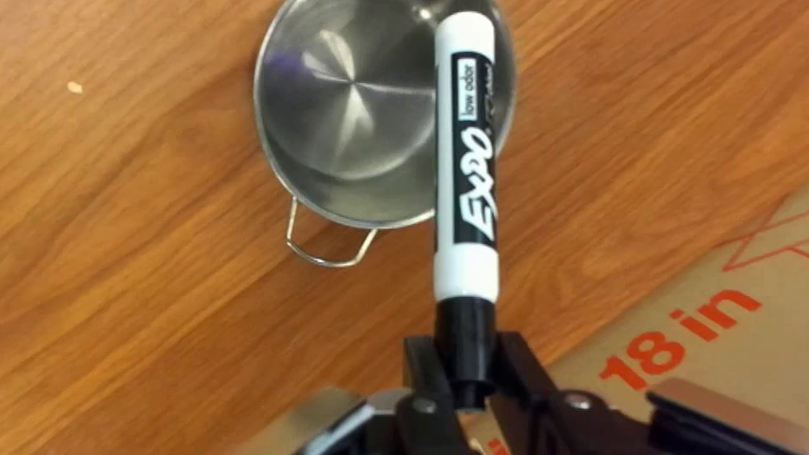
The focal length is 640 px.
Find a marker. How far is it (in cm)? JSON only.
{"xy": [467, 260], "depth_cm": 16.6}
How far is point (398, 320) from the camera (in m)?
0.337
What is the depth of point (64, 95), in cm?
26.6
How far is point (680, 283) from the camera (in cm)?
35.8
